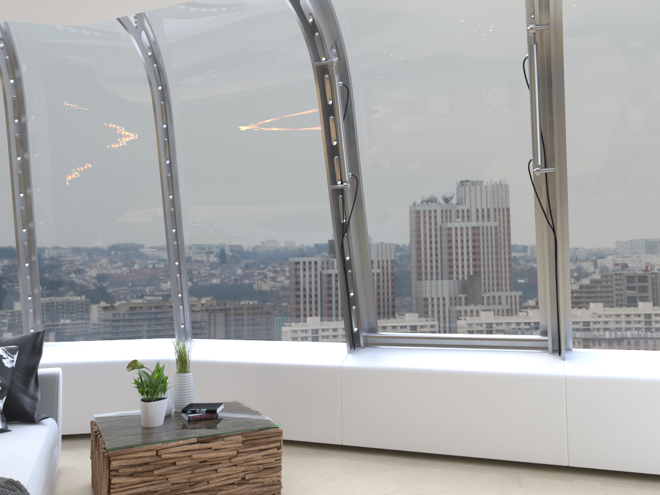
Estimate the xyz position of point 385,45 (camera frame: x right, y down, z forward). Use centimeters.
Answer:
(39, -143, 405)

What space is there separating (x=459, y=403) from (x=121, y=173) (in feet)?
10.9

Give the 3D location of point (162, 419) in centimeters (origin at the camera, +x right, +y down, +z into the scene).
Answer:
(-99, 102, 339)

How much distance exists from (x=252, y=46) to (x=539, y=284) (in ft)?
9.02

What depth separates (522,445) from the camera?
3.76m

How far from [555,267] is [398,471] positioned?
67.1 inches

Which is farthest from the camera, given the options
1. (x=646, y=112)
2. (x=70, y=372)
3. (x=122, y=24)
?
(x=70, y=372)

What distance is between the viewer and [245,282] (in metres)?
4.99

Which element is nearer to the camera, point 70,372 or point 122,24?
point 122,24

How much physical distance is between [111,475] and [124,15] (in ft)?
8.70

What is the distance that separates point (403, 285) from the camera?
449cm

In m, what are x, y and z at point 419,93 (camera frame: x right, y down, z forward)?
(0.64, -1.11, 4.10)

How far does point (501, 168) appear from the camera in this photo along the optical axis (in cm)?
403

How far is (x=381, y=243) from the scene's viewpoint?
447cm

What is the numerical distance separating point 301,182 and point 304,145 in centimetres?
29

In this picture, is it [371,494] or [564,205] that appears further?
[564,205]

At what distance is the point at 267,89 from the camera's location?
4.48m

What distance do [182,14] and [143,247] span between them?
6.63 feet

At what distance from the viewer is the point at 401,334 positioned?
443 cm

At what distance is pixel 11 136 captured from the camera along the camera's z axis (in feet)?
14.5

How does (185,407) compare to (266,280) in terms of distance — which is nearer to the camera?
(185,407)

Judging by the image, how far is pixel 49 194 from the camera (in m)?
4.83

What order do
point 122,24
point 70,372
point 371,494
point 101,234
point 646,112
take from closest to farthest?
point 371,494 → point 646,112 → point 122,24 → point 70,372 → point 101,234
